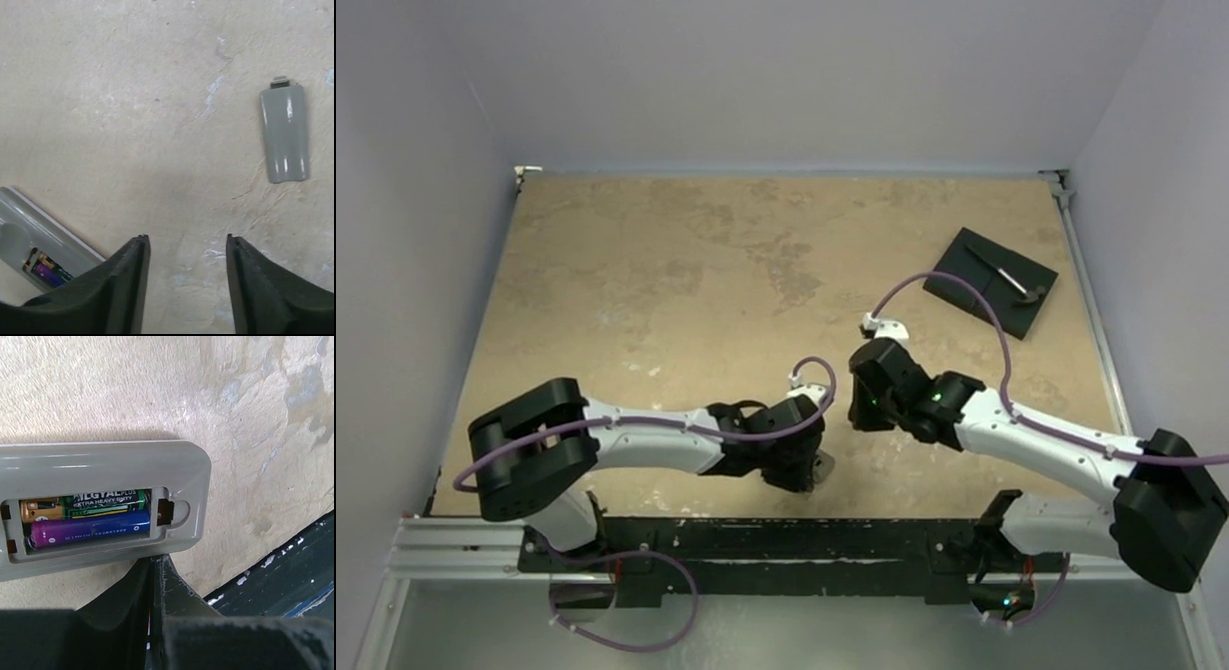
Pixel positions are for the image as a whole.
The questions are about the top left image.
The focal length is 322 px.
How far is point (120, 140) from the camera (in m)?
0.215
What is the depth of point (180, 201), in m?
0.214
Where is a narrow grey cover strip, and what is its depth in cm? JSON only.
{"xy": [284, 133], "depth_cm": 18.8}
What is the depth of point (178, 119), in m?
0.204
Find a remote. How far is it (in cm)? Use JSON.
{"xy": [21, 226], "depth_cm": 22.3}
